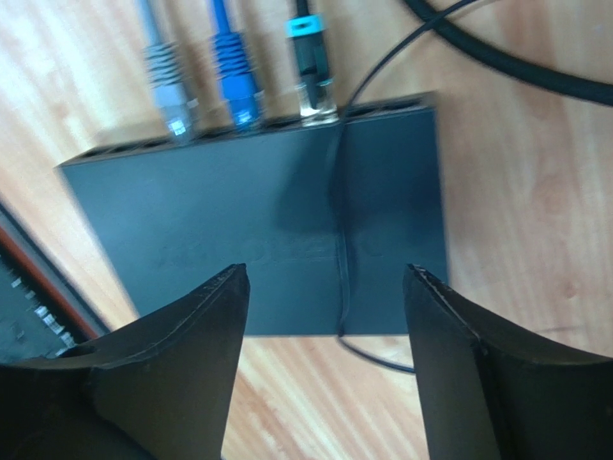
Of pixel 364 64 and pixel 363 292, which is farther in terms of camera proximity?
pixel 363 292

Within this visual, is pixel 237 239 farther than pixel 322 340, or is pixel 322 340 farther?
pixel 322 340

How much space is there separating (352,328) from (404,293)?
3.6 cm

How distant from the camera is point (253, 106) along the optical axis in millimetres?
154

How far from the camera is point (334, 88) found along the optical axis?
15.9 cm

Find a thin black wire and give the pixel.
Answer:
(341, 249)

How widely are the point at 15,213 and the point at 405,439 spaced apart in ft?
0.883

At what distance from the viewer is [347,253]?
166 millimetres

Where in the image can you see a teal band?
[305, 27]

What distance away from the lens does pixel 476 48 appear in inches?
5.33

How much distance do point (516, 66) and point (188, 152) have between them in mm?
121

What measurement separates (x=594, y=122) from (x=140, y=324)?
0.162 meters

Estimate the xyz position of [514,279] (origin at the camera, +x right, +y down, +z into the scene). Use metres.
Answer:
(0.095, 0.023, 0.183)

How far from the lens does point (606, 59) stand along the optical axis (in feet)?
0.435

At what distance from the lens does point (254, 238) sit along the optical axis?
0.174 metres

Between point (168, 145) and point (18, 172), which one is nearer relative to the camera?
point (168, 145)

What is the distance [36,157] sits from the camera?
0.213 meters

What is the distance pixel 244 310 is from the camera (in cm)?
14.4

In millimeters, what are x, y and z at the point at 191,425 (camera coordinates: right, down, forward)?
(-25, 42, 90)
